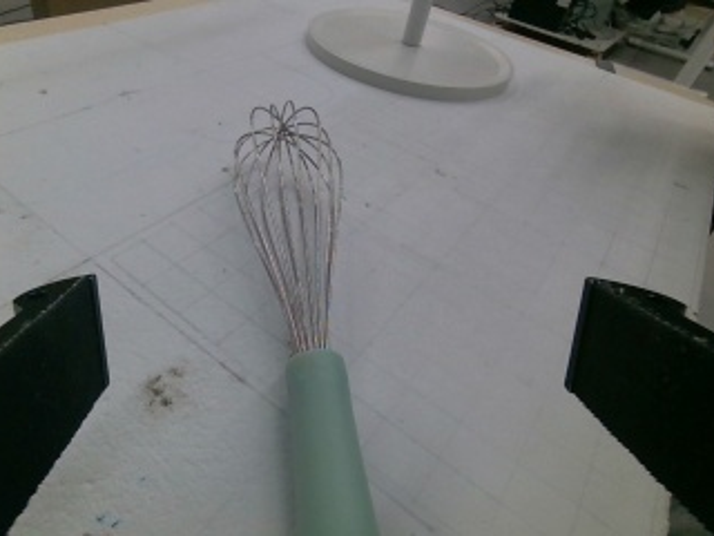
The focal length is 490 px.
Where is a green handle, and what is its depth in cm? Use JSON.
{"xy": [331, 492], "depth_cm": 14.4}
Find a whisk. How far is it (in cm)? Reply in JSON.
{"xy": [286, 170], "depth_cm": 31.1}
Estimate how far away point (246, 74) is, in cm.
41.4
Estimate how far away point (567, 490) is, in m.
0.177
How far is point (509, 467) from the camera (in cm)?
18.0
